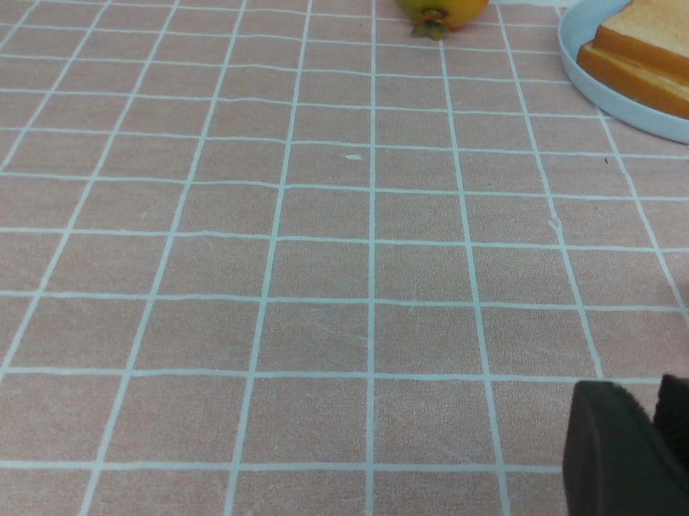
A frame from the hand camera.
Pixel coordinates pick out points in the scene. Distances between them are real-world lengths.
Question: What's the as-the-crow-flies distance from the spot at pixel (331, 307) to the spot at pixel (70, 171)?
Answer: 15.5 cm

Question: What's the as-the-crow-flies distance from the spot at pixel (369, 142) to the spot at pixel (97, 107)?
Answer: 15.1 cm

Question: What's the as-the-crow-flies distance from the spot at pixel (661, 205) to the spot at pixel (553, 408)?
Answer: 15.3 cm

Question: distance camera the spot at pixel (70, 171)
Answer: 33.3 cm

